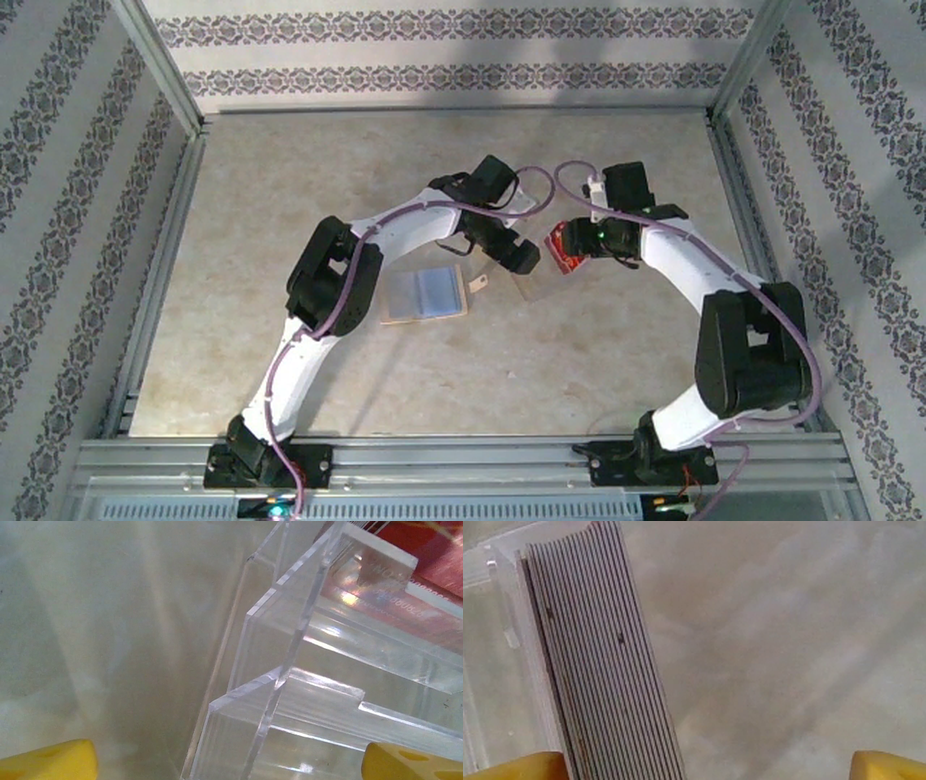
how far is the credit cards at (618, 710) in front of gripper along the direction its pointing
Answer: Approximately 0.006m.
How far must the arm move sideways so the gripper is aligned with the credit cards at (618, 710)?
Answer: 0.017m left to line up with the credit cards at (618, 710).
